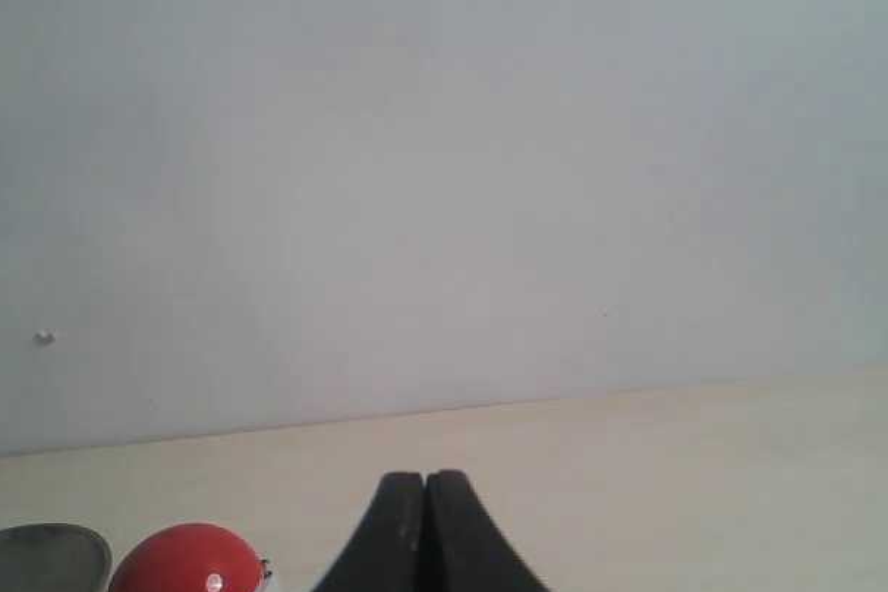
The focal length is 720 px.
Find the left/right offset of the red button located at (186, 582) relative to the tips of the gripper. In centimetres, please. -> left 12.9 cm
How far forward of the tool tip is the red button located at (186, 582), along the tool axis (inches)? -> about 9.2 in
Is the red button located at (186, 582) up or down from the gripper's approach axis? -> down
